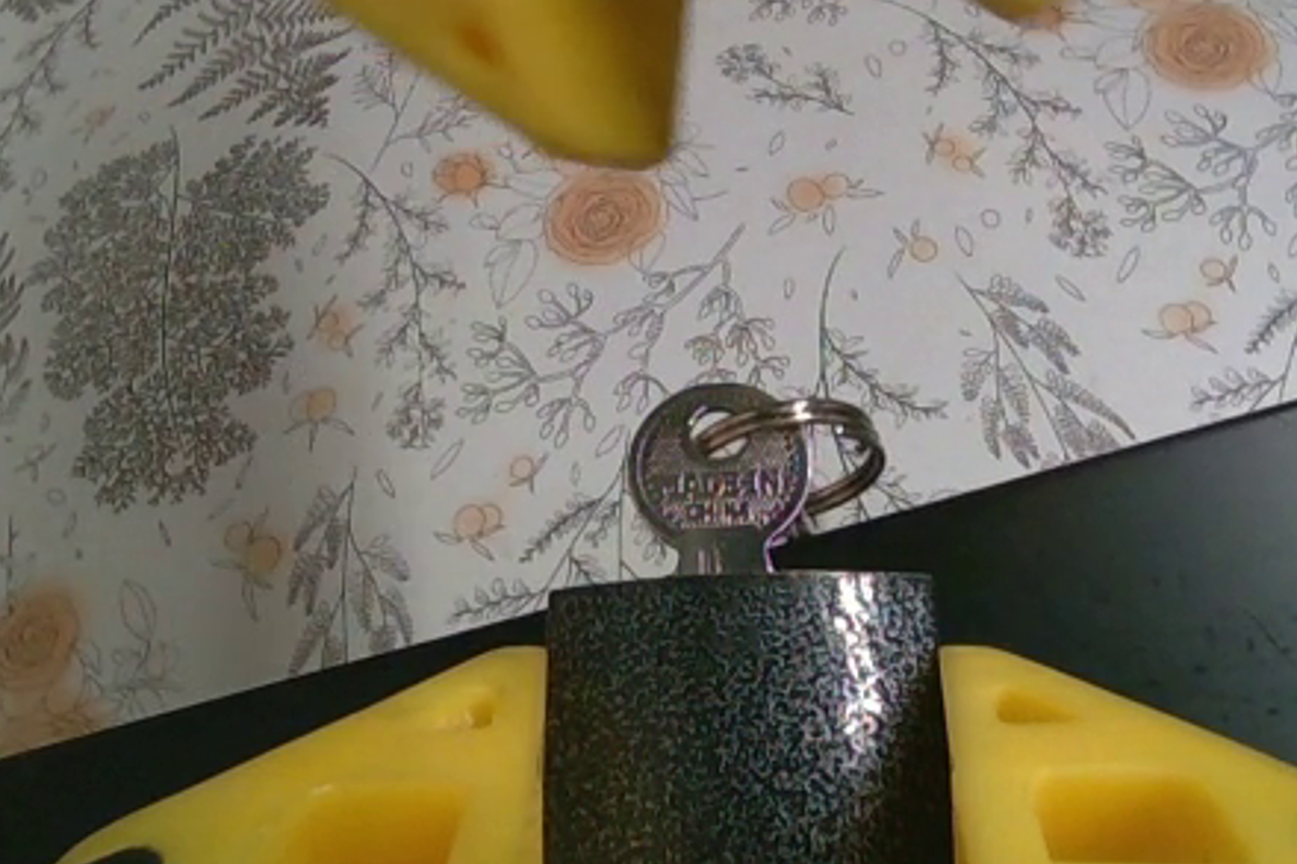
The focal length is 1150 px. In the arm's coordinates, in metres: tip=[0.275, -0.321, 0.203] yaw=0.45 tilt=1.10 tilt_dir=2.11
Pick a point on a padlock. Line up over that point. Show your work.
Padlock: at (744, 777)
Going straight down, the gripper lands at: (745, 711)
Gap right in the image: about 0.002 m
Gap up in the image: about -0.008 m
Image right, in the arm's axes = (cos(yaw), sin(yaw)) = (cos(0.45), sin(0.45)) = (0.900, 0.435)
Image up, in the arm's axes = (-sin(yaw), cos(yaw)) = (-0.435, 0.900)
Move = gap right * image right + gap up * image up = 0.002 * (0.900, 0.435) + (-0.008) * (-0.435, 0.900) = (0.005, -0.006) m
Target = tip + move = (0.275, -0.321) + (0.005, -0.006) = (0.280, -0.327) m
Distance to move = sqrt(0.005^2 + (-0.006)^2) = 0.008 m
Already lined up (within 0.02 m)? 0.008 < 0.02, so yes
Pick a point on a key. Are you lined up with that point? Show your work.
Key: at (720, 470)
Going straight down, the gripper lands at: (745, 711)
Gap right in the image: about -0.001 m
Gap up in the image: about 0.019 m
Image right, in the arm's axes = (cos(yaw), sin(yaw)) = (cos(0.45), sin(0.45)) = (0.900, 0.435)
Image up, in the arm's axes = (-sin(yaw), cos(yaw)) = (-0.435, 0.900)
Move = gap right * image right + gap up * image up = -0.001 * (0.900, 0.435) + 0.019 * (-0.435, 0.900) = (-0.009, 0.017) m
Target = tip + move = (0.275, -0.321) + (-0.009, 0.017) = (0.266, -0.304) m
Distance to move = sqrt((-0.009)^2 + 0.017^2) = 0.019 m
Lined up (within 0.02 m)? 0.019 < 0.02, so yes
